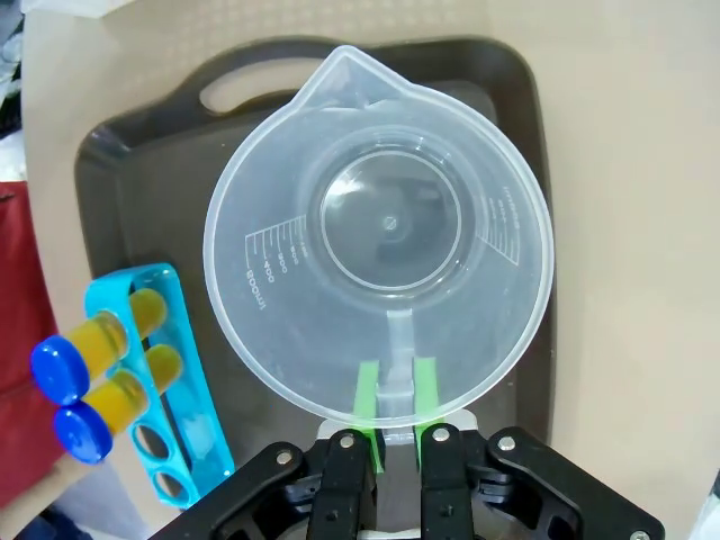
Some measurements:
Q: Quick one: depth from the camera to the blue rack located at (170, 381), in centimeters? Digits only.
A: 23.4
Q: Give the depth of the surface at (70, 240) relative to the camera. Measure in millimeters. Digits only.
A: 262
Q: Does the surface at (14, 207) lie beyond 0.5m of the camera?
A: No.
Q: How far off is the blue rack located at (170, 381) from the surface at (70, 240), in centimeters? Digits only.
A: 14.7
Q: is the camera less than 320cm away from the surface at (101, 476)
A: Yes.
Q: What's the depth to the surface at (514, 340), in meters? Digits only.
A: 0.107
